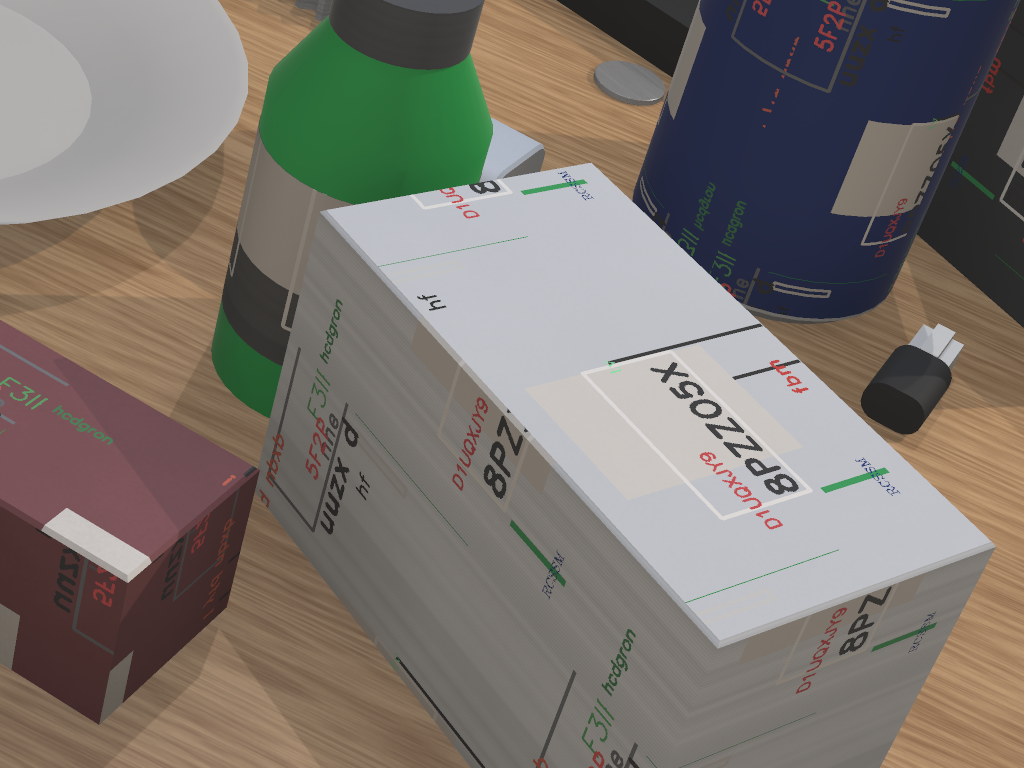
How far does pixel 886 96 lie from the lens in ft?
1.697

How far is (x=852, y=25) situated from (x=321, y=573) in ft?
0.596

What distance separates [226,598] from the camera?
0.427m

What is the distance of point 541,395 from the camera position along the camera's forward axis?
38.7cm

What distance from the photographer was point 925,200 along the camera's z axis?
553 mm

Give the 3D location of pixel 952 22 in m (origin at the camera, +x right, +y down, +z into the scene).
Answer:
(0.103, -0.084, 0.508)

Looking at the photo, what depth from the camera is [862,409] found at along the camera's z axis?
541mm

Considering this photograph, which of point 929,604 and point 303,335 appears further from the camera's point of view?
point 303,335

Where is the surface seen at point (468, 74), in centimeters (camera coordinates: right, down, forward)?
(-0.9, -6.4, 44.7)

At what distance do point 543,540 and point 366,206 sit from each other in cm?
8.1

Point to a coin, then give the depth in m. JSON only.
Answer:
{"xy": [629, 83], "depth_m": 0.638}

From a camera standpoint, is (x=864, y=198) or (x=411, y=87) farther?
(x=864, y=198)

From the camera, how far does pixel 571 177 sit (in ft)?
1.471

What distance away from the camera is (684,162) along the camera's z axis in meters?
0.550

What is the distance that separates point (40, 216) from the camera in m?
0.483

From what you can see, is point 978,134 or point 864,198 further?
point 978,134

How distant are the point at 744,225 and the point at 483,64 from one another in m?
0.120

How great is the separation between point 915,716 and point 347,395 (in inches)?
5.50
